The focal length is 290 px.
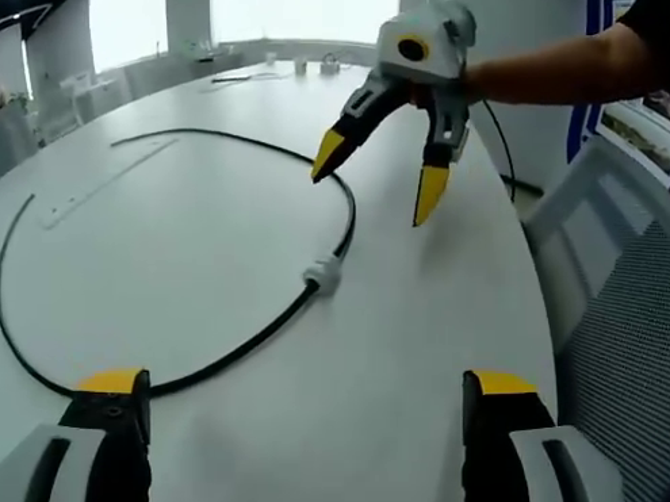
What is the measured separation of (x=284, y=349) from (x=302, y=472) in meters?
0.081

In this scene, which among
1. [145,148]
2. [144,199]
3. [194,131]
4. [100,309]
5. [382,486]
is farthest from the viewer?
[194,131]

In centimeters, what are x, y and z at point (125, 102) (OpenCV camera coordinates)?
(-252.3, -185.0, 246.2)

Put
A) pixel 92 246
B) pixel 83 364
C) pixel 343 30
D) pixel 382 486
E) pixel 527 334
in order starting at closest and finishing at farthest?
pixel 382 486 < pixel 83 364 < pixel 527 334 < pixel 92 246 < pixel 343 30

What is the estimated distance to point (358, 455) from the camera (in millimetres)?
129

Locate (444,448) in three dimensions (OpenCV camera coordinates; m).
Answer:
(0.068, 0.116, 0.131)

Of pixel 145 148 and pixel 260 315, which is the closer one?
pixel 260 315

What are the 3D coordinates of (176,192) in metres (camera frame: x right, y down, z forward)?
(-0.191, -0.071, 0.306)

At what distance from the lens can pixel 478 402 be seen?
0.081 metres

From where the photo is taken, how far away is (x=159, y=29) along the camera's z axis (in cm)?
202.4

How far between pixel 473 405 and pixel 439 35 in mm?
237

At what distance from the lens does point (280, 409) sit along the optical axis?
0.146m

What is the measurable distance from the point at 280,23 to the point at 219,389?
9.062ft

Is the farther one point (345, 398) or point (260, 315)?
point (260, 315)

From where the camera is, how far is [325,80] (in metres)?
0.993

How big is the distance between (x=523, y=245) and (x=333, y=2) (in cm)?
247.5

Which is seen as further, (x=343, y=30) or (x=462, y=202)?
(x=343, y=30)

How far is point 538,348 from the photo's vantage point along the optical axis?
0.601 feet

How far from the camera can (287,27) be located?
1.931m

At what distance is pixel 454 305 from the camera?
0.215 m

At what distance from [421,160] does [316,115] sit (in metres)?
0.271

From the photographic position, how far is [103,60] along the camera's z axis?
234.2cm

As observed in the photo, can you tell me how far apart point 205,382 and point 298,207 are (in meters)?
0.199
